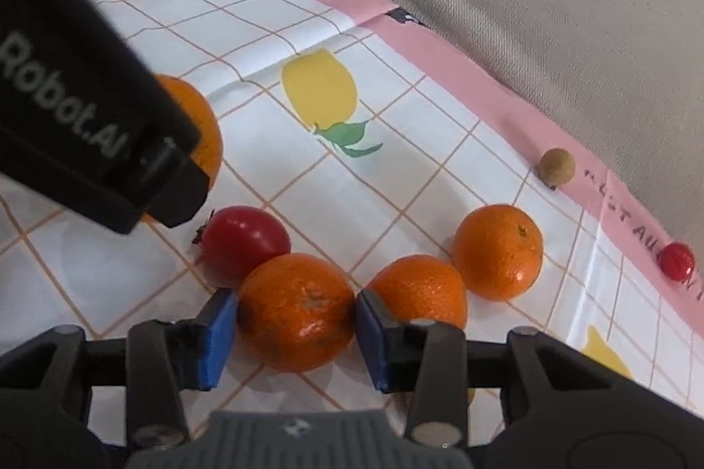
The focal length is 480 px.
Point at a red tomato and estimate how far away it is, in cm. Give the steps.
Pixel: (236, 240)
Endpoints: (203, 261), (275, 217)
Apparent span = sqrt((275 - 203)^2 + (261 - 217)^2) = 84 px
True span: about 3.3 cm
Distance from the camera = focal length * true span / apparent span = 480 * 3.3 / 84 = 18.9 cm
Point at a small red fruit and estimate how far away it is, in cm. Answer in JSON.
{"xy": [676, 260], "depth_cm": 27.7}
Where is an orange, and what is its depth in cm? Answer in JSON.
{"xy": [496, 243], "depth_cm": 19.9}
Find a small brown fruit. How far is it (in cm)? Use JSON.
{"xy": [556, 169], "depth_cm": 28.2}
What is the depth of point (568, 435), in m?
0.052
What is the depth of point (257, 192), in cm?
21.8
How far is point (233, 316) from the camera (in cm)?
12.8
